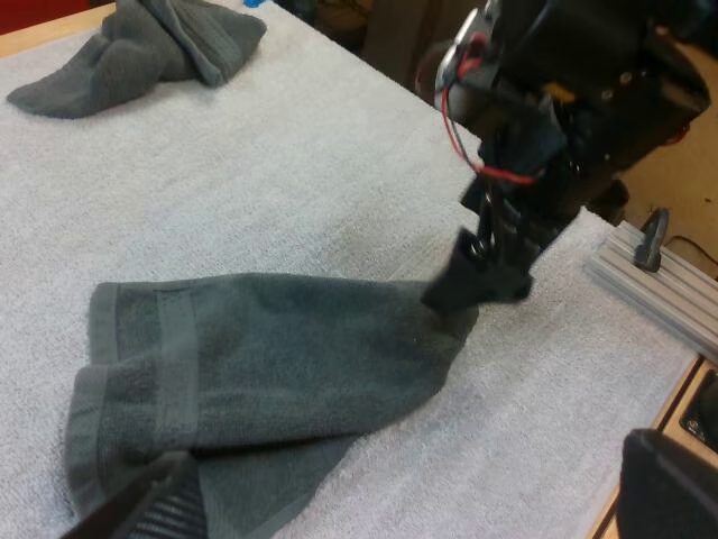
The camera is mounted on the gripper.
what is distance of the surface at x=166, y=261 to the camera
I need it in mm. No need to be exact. 508 mm.
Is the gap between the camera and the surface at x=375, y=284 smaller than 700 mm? Yes.
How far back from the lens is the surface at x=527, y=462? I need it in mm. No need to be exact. 465 mm.
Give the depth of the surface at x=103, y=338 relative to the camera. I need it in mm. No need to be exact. 451 mm.
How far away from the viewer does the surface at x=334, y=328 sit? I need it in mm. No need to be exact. 486 mm.
